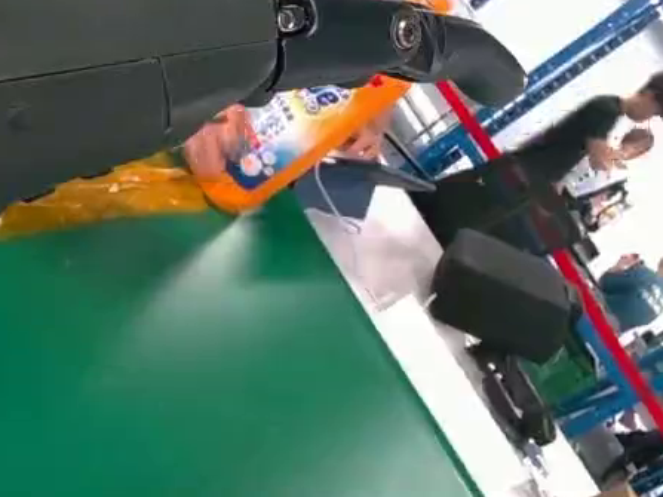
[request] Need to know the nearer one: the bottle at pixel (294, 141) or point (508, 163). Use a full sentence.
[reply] In this photo, of the bottle at pixel (294, 141) and point (508, 163), the one closer to the camera is the bottle at pixel (294, 141).
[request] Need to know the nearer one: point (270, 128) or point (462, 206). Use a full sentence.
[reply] In this photo, of point (270, 128) and point (462, 206), the one closer to the camera is point (270, 128).
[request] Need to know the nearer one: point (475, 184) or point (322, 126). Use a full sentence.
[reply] In this photo, of point (475, 184) and point (322, 126), the one closer to the camera is point (322, 126).
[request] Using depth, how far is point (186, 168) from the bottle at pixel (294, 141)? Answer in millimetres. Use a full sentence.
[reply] Going straight from point (186, 168) to the bottle at pixel (294, 141) covers 101 millimeters.
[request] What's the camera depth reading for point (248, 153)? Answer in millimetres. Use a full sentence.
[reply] Seen from the camera, point (248, 153) lies at a depth of 573 millimeters.
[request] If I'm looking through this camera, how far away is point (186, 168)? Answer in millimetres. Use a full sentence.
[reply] The image puts point (186, 168) at a depth of 577 millimeters.
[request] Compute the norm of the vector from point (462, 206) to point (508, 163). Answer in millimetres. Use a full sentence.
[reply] Measured in 3D, the distance from point (462, 206) to point (508, 163) is 209 millimeters.
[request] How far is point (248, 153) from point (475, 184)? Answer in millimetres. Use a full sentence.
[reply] The actual distance between point (248, 153) and point (475, 184) is close to 1638 millimeters.
